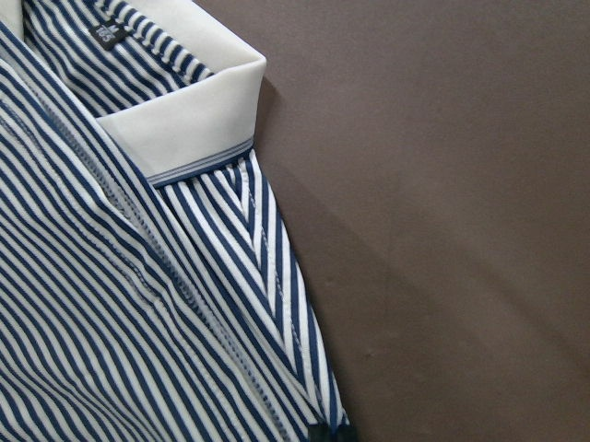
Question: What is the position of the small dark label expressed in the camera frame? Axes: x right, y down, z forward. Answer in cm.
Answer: (-9.1, -9.1, 20.6)

